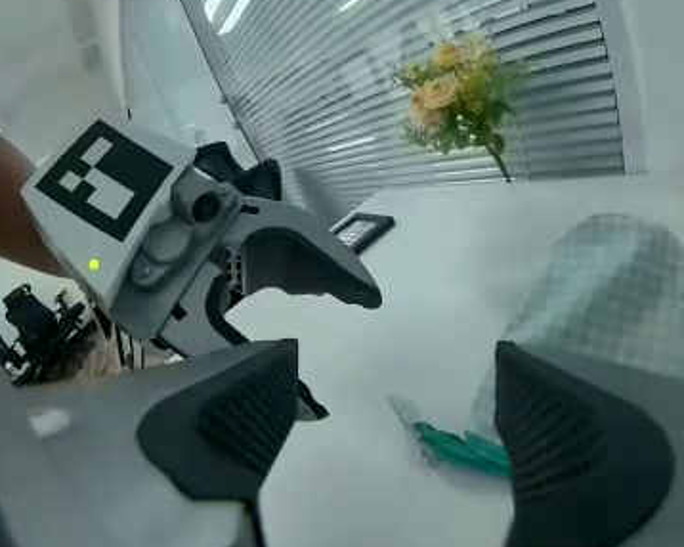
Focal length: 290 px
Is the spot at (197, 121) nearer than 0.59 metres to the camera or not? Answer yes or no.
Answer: No.
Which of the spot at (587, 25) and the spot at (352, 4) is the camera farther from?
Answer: spot at (352, 4)
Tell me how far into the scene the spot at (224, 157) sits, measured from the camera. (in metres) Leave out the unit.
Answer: 0.799
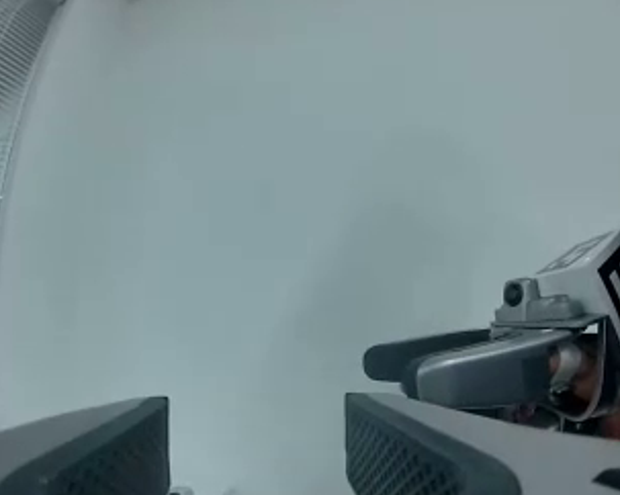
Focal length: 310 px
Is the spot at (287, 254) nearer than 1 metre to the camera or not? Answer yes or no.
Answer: Yes.
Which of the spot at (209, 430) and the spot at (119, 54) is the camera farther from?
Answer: spot at (119, 54)
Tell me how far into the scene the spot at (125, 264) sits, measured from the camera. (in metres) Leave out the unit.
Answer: 0.847
